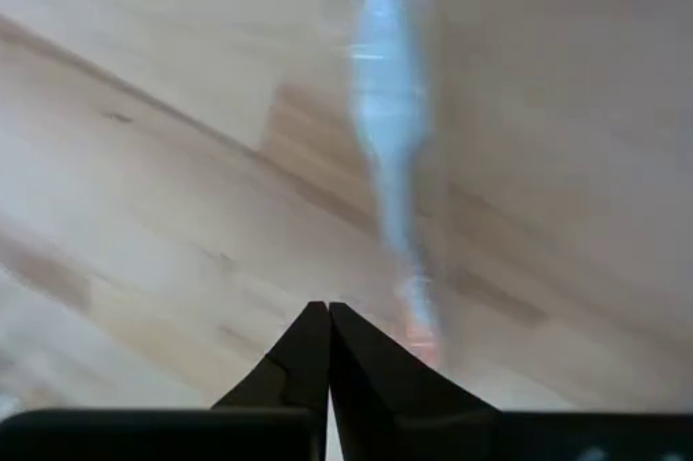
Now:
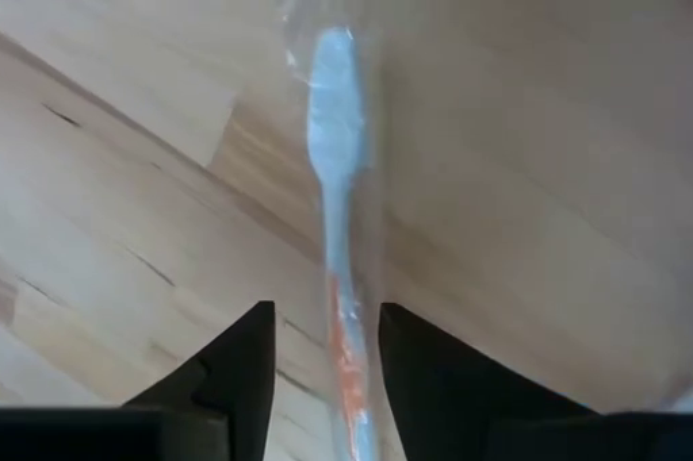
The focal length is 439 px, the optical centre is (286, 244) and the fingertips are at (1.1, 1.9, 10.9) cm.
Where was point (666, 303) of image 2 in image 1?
out of view
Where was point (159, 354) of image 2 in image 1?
[228, 335]
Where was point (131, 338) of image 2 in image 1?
[201, 322]
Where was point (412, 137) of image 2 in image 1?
[472, 102]
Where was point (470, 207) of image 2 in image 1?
[543, 173]
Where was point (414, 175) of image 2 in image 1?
[478, 143]
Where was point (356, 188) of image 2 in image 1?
[416, 161]
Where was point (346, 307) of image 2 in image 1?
[409, 283]
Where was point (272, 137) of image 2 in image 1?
[321, 114]
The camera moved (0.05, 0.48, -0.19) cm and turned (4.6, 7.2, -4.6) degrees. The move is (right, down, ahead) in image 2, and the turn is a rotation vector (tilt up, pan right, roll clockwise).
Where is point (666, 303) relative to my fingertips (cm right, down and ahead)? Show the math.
In image 1: out of view, so can't triangulate
Depth by eye: about 9.9 cm
Right of the camera = (x - centre x) * depth / focal length = (666 - 286) * 9.9 / 439 = 8.6 cm
Down from the camera = (y - centre y) * depth / focal length = (303 - 244) * 9.9 / 439 = 1.3 cm
From the fingertips = (right, down, depth) - fingertips = (8.6, 1.3, 9.9) - (1.1, 1.9, 10.9) = (7.5, -0.6, -1.0) cm
Would the fingertips close on that exact spot? no
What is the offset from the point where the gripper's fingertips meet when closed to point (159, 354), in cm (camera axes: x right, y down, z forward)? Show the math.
In image 1: (228, 335)
Lens distortion: small
With the camera's turn undone = (228, 335) rotated by (-4.6, -7.2, 4.6) degrees = (160, 368)
Shift in y = 368 - 354 = 14 px
Pixels from centre = 368 - 244 = 124 px
Depth = (focal length * move down - pixels from centre * move ahead) / shift = (439 * 0.48 - 124 * (-0.19)) / 14 = (210.72 - (-23.56)) / 14 = 234.28 / 14 = 16.7 cm
Right of the camera = (x - centre x) * depth / focal length = (159 - 286) * 16.7 / 439 = -4.8 cm
Down from the camera = (y - centre y) * depth / focal length = (354 - 244) * 16.7 / 439 = 4.2 cm
From the fingertips = (right, down, depth) - fingertips = (-4.8, 4.2, 16.7) - (1.1, 1.9, 10.9) = (-5.9, 2.3, 5.8) cm
Would the fingertips close on that exact spot? no
